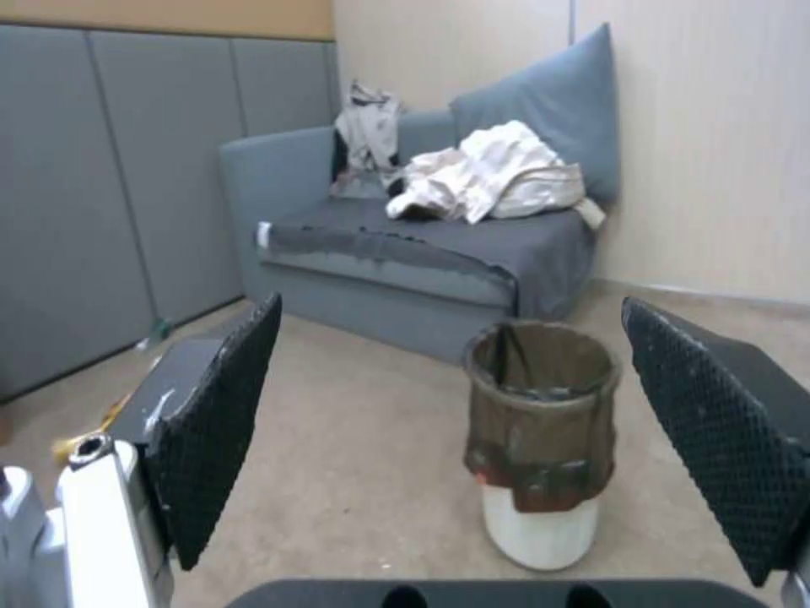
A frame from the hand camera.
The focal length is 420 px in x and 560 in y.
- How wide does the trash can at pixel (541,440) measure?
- 22.1 cm
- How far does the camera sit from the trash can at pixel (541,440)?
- 58.9 cm
